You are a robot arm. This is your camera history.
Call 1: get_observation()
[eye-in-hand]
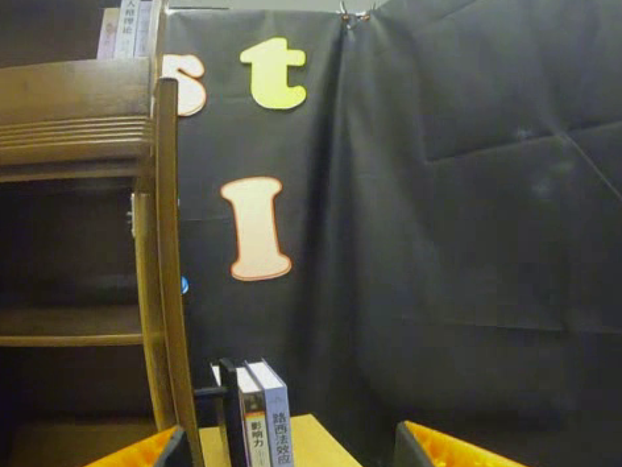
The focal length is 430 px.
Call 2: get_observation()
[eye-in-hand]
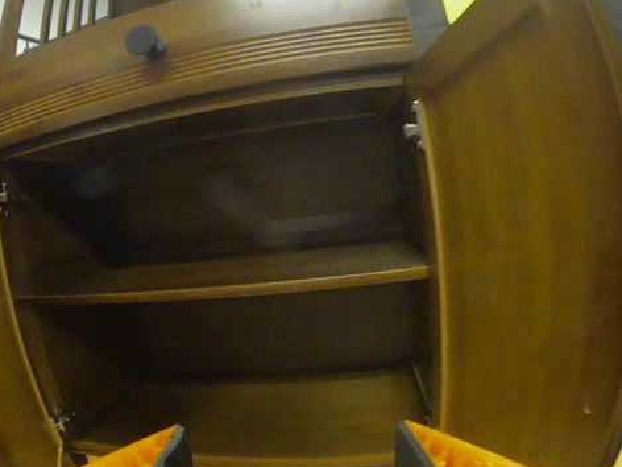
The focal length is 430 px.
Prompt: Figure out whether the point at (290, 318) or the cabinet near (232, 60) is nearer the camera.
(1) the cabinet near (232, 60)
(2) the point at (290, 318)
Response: 1

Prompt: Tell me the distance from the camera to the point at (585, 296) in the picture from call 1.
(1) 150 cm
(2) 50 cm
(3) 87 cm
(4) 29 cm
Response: 2

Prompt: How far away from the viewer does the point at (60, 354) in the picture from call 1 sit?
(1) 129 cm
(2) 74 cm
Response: 2

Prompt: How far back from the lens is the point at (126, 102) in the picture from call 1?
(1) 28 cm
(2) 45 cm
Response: 2

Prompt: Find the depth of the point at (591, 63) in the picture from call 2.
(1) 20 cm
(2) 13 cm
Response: 2

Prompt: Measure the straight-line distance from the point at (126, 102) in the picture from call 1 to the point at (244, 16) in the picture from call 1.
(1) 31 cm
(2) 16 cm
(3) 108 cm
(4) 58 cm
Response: 3

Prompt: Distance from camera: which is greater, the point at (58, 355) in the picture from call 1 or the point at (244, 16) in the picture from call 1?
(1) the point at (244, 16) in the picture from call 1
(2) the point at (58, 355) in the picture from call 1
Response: 1

